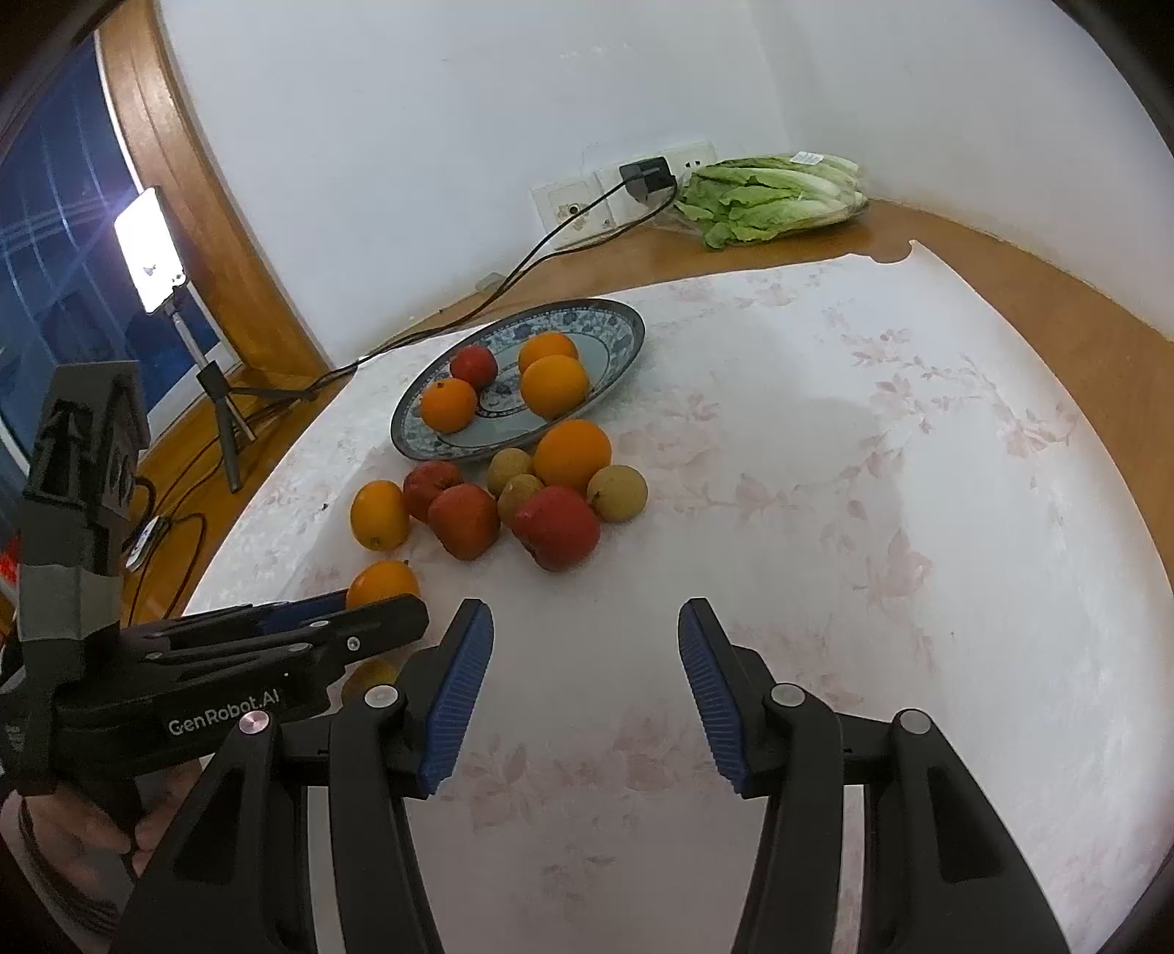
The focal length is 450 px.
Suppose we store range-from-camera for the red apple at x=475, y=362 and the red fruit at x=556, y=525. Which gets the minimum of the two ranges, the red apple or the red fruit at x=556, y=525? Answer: the red fruit
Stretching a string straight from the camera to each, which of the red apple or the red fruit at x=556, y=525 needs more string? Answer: the red apple
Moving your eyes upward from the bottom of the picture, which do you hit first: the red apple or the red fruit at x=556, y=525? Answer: the red fruit
